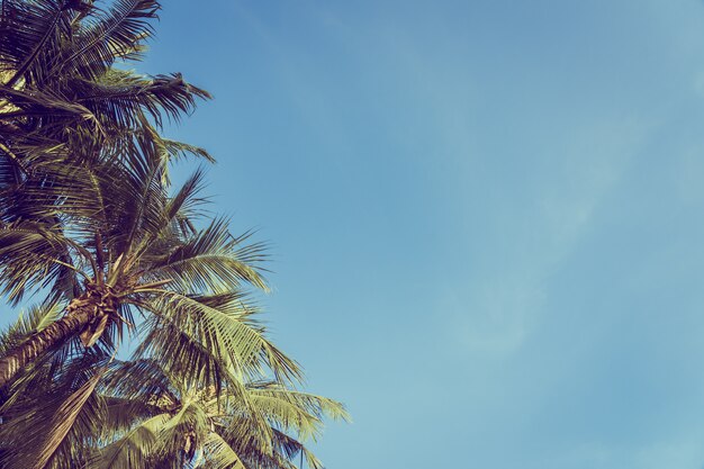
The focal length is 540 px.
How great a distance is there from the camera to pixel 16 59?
7.06 metres

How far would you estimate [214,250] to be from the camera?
786 centimetres

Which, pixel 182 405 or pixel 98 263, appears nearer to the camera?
pixel 98 263

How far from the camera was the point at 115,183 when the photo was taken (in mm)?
7238

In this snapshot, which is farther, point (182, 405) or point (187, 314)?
point (182, 405)

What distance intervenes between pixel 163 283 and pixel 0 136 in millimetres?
2865

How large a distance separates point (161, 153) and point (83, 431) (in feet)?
12.6

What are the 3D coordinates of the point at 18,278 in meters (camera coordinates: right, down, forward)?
(-4.53, 0.60, 7.40)

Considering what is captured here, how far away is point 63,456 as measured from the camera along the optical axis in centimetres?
641

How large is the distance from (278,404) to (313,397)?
196 centimetres

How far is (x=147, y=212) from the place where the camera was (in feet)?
24.5

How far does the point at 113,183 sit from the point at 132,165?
1.12 feet

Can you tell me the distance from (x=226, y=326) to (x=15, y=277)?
119 inches

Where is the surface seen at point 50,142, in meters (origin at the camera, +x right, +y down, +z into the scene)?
(-3.86, -1.18, 6.96)

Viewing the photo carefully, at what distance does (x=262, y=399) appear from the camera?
10891 millimetres

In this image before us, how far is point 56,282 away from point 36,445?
2902mm

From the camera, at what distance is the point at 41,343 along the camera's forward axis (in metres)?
6.32

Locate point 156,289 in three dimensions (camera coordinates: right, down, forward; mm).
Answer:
(-2603, 735, 7266)

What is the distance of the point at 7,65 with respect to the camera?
7426 mm

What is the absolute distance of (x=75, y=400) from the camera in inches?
259
